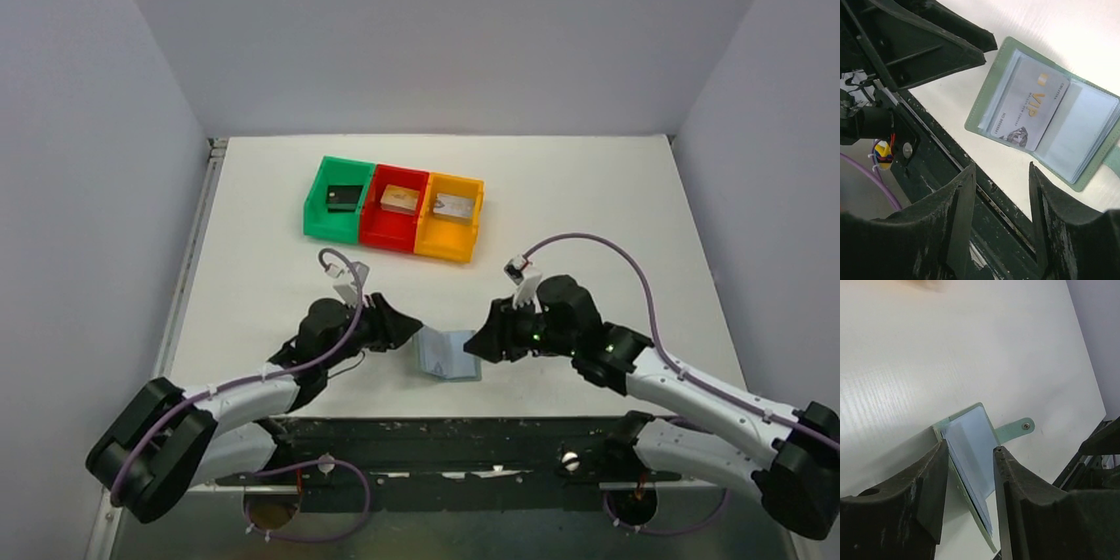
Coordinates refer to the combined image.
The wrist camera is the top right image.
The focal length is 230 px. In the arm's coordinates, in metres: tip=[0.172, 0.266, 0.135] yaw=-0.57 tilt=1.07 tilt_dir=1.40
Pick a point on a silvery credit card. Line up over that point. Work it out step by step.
Silvery credit card: pixel (1033, 108)
Where the gripper would land: (1070, 165)
Gap right in the picture ≈ -0.030 m
Gap up in the picture ≈ 0.062 m
Picture right, in the arm's axes = (cos(yaw), sin(yaw)) = (cos(-0.57), sin(-0.57)) = (0.842, -0.540)
Picture up, in the arm's axes = (-sin(yaw), cos(yaw)) = (0.540, 0.842)
Move = gap right · picture right + gap up · picture up = -0.030 · (0.842, -0.540) + 0.062 · (0.540, 0.842) = (0.008, 0.068) m
Target = tip + move = (0.172, 0.266) + (0.008, 0.068) = (0.180, 0.334) m
Length of the move = √(0.008² + 0.068²) = 0.068 m
Lined up before moving (within 0.02 m)? 0.068 ≥ 0.02, so no
